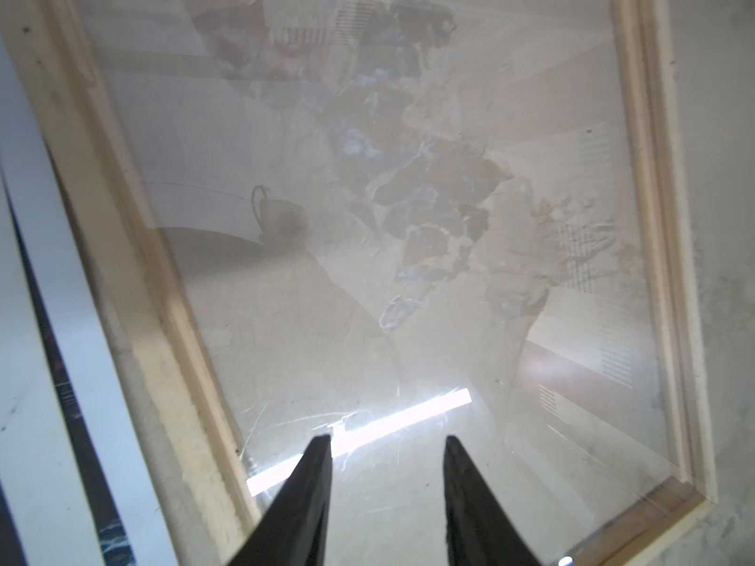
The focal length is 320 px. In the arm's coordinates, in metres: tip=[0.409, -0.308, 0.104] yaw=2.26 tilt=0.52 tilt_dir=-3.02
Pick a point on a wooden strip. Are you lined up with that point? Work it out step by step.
Wooden strip: at (127, 248)
Going straight down, the gripper lands at: (336, 367)
Error right in the image: about -0.087 m
Error up in the image: about 0.060 m
Image right, in the arm's axes = (cos(yaw), sin(yaw)) = (cos(2.26), sin(2.26)) = (-0.636, 0.772)
Image up, in the arm's axes = (-sin(yaw), cos(yaw)) = (-0.772, -0.636)
Move = error right * image right + error up * image up = -0.087 * (-0.636, 0.772) + 0.060 * (-0.772, -0.636) = (0.009, -0.105) m
New position = tip + move = (0.409, -0.308) + (0.009, -0.105) = (0.418, -0.413) m
Distance to move = sqrt(0.009^2 + (-0.105)^2) = 0.105 m
Lined up (within 0.02 m)? 0.105 >= 0.02, so no
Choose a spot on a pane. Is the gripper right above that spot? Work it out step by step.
Pane: at (382, 156)
Going straight down, the gripper lands at: (336, 367)
Error right in the image: about 0.026 m
Error up in the image: about 0.108 m
Image right, in the arm's axes = (cos(yaw), sin(yaw)) = (cos(2.26), sin(2.26)) = (-0.636, 0.772)
Image up, in the arm's axes = (-sin(yaw), cos(yaw)) = (-0.772, -0.636)
Move = error right * image right + error up * image up = 0.026 * (-0.636, 0.772) + 0.108 * (-0.772, -0.636) = (-0.100, -0.049) m
New position = tip + move = (0.409, -0.308) + (-0.100, -0.049) = (0.309, -0.357) m
Distance to move = sqrt((-0.100)^2 + (-0.049)^2) = 0.111 m
Lined up (within 0.02 m)? 0.111 >= 0.02, so no
